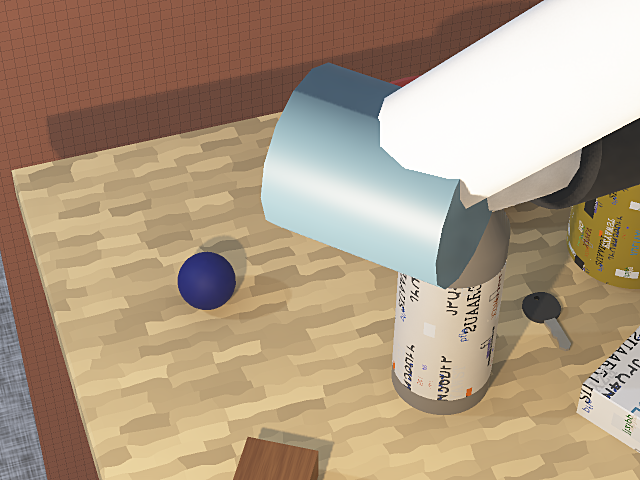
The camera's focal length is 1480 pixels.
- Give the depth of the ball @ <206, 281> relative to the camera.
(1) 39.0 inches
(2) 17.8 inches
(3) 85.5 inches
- 1
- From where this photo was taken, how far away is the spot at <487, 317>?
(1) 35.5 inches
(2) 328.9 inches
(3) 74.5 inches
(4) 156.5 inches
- 1
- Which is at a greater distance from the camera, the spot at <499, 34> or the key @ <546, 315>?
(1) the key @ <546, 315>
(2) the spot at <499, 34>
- 1
